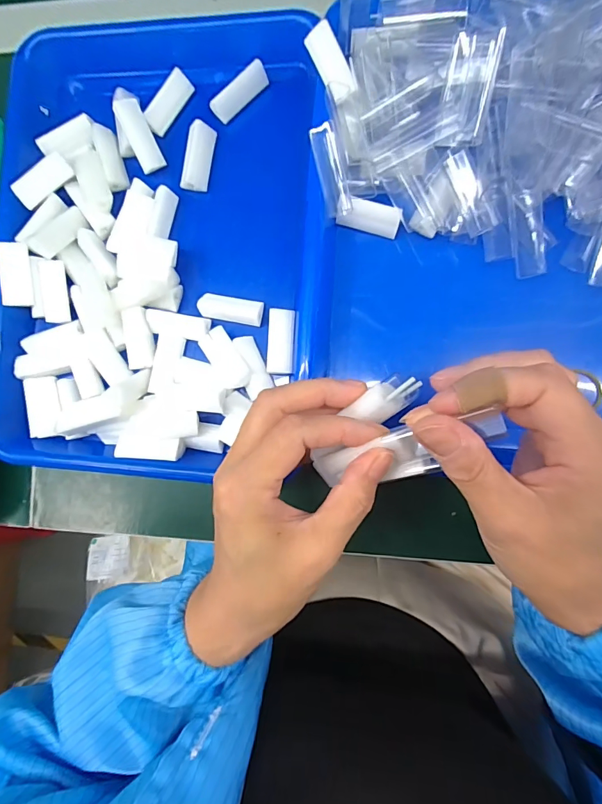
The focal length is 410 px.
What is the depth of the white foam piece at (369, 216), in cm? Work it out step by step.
Endpoints: (337, 214), (397, 231)
Physical size: about 4.4 cm
Size in pixels = sqrt((397 - 337)^2 + (231 - 214)^2) = 62 px
Distance from the camera = focal length * physical size / size in pixels = 410 * 4.4 / 62 = 29.1 cm
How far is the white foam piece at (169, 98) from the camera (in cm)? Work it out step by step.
Endpoints: (187, 77), (150, 129)
Physical size: about 4.8 cm
Size in pixels = sqrt((187 - 150)^2 + (129 - 77)^2) = 64 px
Distance from the camera = focal length * physical size / size in pixels = 410 * 4.8 / 64 = 30.8 cm
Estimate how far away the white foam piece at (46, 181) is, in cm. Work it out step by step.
Endpoints: (19, 200), (66, 160)
Physical size: about 4.6 cm
Size in pixels = sqrt((66 - 19)^2 + (200 - 160)^2) = 62 px
Distance from the camera = focal length * physical size / size in pixels = 410 * 4.6 / 62 = 30.4 cm
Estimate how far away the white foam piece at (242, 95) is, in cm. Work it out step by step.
Endpoints: (215, 116), (265, 69)
Physical size: about 5.1 cm
Size in pixels = sqrt((265 - 215)^2 + (116 - 69)^2) = 69 px
Distance from the camera = focal length * physical size / size in pixels = 410 * 5.1 / 69 = 30.3 cm
